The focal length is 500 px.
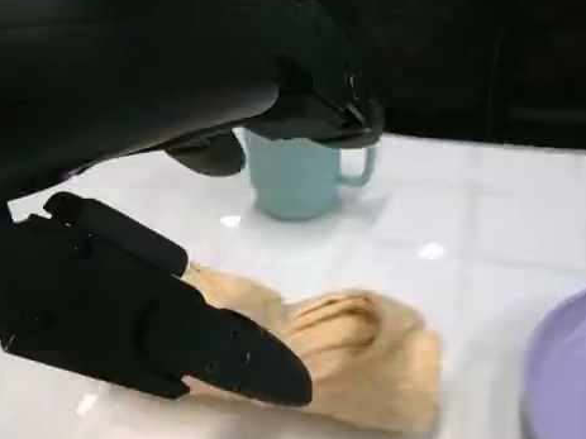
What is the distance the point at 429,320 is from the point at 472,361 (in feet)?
0.122

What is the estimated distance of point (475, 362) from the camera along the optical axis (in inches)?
10.97

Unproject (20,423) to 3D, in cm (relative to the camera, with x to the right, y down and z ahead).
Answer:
(-15.2, 11.4, 27.1)

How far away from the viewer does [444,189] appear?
43.0 cm

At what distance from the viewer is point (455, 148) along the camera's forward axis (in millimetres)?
487

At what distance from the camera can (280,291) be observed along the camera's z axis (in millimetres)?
342

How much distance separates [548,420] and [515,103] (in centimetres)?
70.5

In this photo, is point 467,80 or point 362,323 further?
point 467,80

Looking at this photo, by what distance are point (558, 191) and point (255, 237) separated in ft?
0.827

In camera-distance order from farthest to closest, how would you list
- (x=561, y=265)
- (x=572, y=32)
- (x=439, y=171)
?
(x=572, y=32)
(x=439, y=171)
(x=561, y=265)

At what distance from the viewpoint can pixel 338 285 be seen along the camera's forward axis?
34.2 centimetres

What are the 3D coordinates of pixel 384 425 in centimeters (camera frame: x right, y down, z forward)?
(4.3, 9.7, 23.2)

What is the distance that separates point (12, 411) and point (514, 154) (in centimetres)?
44.7

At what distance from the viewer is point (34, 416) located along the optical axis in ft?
0.900

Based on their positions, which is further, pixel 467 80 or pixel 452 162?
pixel 467 80

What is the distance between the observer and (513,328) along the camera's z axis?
29.6cm

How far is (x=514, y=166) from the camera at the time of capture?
1.476 feet

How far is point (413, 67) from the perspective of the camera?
2.858ft

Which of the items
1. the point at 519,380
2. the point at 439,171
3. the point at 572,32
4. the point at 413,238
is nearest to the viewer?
the point at 519,380

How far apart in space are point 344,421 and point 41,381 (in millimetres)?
183

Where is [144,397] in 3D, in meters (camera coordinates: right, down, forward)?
(-0.084, 0.101, 0.278)

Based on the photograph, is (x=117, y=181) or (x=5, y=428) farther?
(x=117, y=181)

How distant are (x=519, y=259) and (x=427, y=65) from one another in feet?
1.939
